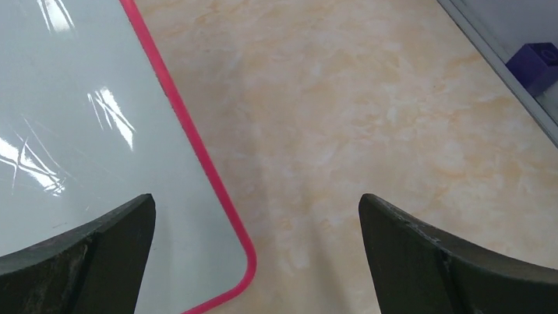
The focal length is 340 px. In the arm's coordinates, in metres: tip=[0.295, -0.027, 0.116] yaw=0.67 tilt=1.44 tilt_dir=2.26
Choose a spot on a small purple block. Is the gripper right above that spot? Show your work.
Small purple block: pixel (538, 65)
Where the gripper would land: (283, 264)
Gap right in the image ≈ 0.231 m
Gap up in the image ≈ 0.161 m
Image right, in the arm's axes = (cos(yaw), sin(yaw)) = (cos(0.67), sin(0.67)) = (0.784, 0.621)
Image up, in the arm's axes = (-sin(yaw), cos(yaw)) = (-0.621, 0.784)
Move = gap right × image right + gap up × image up = 0.231 × (0.784, 0.621) + 0.161 × (-0.621, 0.784) = (0.081, 0.270) m
Target = tip + move = (0.295, -0.027) + (0.081, 0.270) = (0.376, 0.243) m
Length of the move = √(0.081² + 0.270²) = 0.282 m
Lined up (within 0.02 m)? 0.282 ≥ 0.02, so no
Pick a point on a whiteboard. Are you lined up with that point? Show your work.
Whiteboard: pixel (53, 122)
Where the gripper would land: (283, 264)
Gap right in the image ≈ -0.101 m
Gap up in the image ≈ 0.040 m
Image right, in the arm's axes = (cos(yaw), sin(yaw)) = (cos(0.67), sin(0.67)) = (0.784, 0.621)
Image up, in the arm's axes = (-sin(yaw), cos(yaw)) = (-0.621, 0.784)
Move = gap right × image right + gap up × image up = -0.101 × (0.784, 0.621) + 0.040 × (-0.621, 0.784) = (-0.104, -0.031) m
Target = tip + move = (0.295, -0.027) + (-0.104, -0.031) = (0.191, -0.058) m
Length of the move = √((-0.104)² + (-0.031)²) = 0.109 m
Lined up (within 0.02 m)? 0.109 ≥ 0.02, so no
